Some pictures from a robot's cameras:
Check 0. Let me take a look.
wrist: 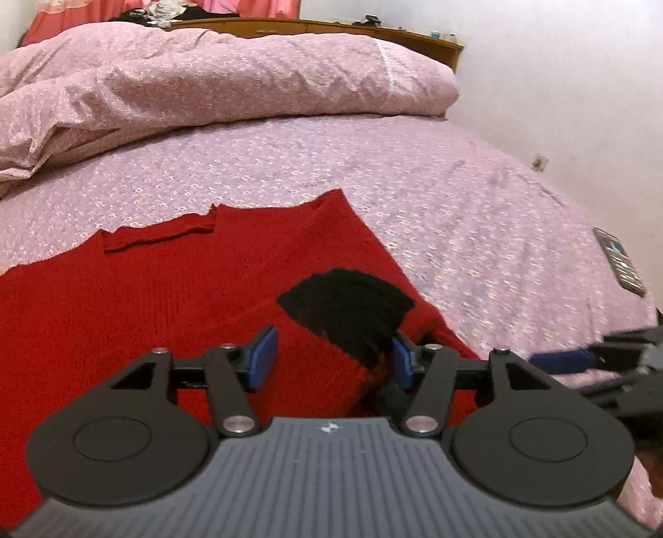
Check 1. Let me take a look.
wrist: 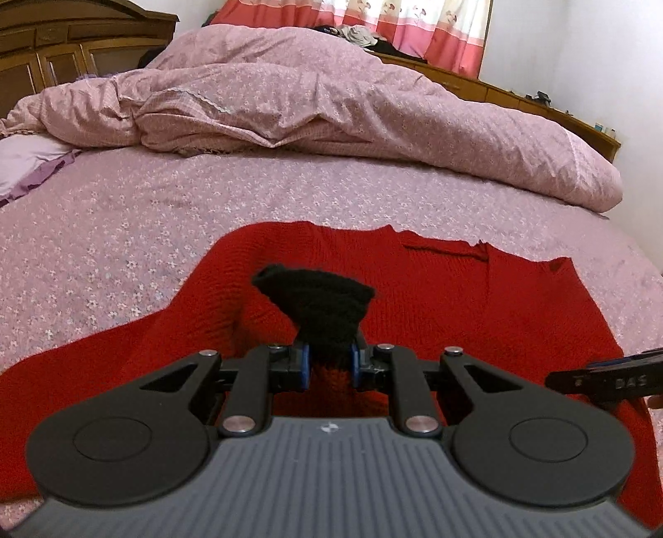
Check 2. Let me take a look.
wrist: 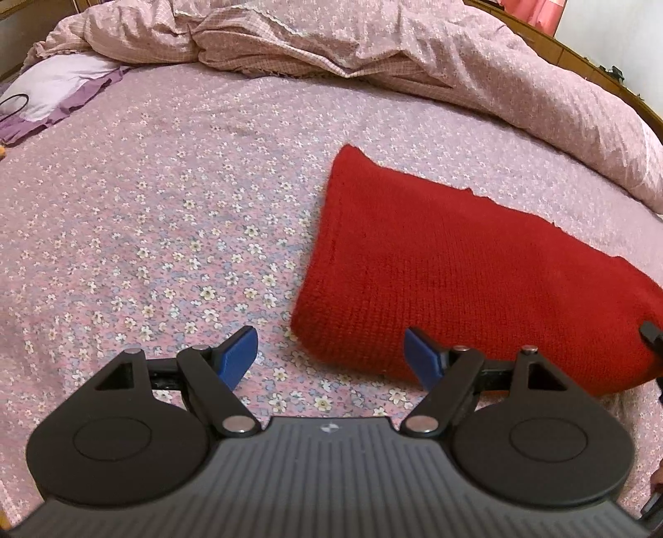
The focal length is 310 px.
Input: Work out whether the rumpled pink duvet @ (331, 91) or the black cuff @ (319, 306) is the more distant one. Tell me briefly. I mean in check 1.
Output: It would be the rumpled pink duvet.
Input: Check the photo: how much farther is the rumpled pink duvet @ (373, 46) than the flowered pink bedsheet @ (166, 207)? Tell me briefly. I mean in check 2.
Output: 19.3 centimeters farther.
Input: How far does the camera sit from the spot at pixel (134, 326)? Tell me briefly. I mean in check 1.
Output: 20.5 centimeters from the camera.
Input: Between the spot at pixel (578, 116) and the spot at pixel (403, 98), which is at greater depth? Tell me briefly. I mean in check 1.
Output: That would be the spot at pixel (578, 116).
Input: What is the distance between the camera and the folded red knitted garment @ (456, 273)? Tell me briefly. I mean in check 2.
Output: Depth: 20.9 centimeters.
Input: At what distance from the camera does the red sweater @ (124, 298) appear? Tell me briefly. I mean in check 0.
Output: The depth is 21.7 centimeters.
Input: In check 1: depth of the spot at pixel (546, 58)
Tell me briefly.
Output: 185.7 centimeters from the camera.
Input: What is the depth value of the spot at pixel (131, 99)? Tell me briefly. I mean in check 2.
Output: Looks like 40.7 centimeters.
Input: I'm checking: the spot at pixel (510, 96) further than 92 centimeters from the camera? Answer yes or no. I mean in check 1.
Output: yes
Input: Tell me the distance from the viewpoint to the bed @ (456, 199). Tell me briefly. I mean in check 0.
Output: 40.8 centimeters.
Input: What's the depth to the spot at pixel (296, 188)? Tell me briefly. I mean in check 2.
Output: Depth: 30.5 centimeters.
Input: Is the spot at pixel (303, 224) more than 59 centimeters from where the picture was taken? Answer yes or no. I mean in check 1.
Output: no
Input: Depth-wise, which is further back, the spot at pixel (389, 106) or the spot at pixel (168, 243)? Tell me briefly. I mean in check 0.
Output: Farther: the spot at pixel (389, 106)
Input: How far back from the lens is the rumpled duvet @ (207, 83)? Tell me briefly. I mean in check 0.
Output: The rumpled duvet @ (207, 83) sits about 47.0 centimeters away.
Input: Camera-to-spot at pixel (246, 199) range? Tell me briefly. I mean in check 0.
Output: Looks like 36.7 centimeters.
